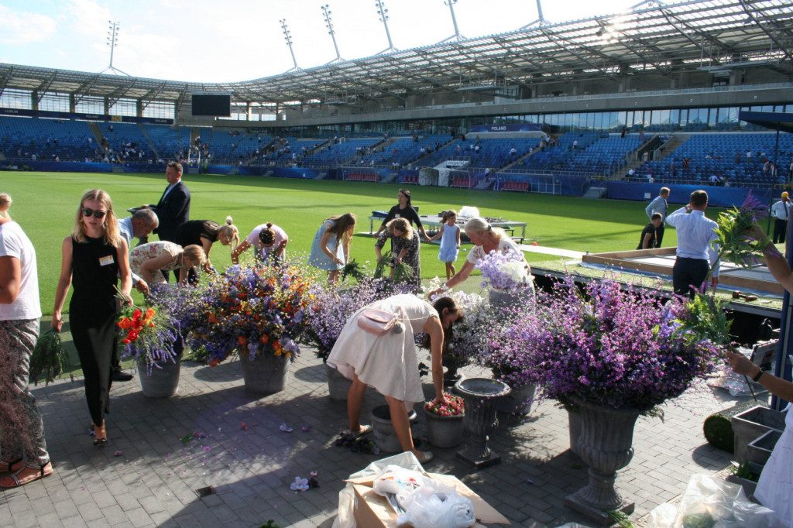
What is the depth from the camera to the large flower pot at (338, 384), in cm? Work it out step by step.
Edge pixels: (326, 364), (345, 401)
True size across the view ≈ 41.3 cm
Size in pixels = sqrt((345 - 326)^2 + (401 - 364)^2) = 42 px
Focal length ≈ 590 px
Depth = focal length * true size / size in pixels = 590 * 41.3 / 42 = 580.2 cm
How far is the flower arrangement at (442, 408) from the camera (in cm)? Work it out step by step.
Edge pixels: (424, 406), (464, 406)
True size across the view ≈ 33.6 cm
Size in pixels = 464 - 424 = 40 px
Depth = focal length * true size / size in pixels = 590 * 33.6 / 40 = 495.6 cm
